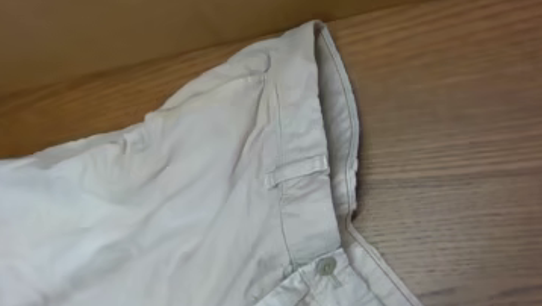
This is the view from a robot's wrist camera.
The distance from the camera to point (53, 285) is 48.0 cm.
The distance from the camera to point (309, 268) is 41.5 cm.
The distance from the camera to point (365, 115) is 45.2 cm.
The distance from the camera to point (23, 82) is 54.2 cm.
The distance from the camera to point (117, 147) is 47.2 cm.
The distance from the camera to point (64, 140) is 53.1 cm.
